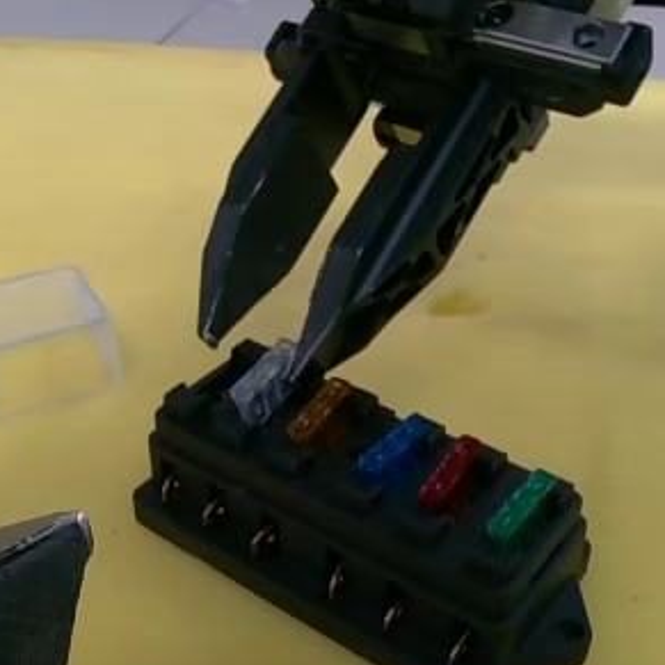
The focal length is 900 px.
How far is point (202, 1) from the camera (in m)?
0.64
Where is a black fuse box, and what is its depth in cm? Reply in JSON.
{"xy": [462, 609], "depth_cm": 16.2}
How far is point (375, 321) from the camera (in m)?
0.19
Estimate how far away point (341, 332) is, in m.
0.19
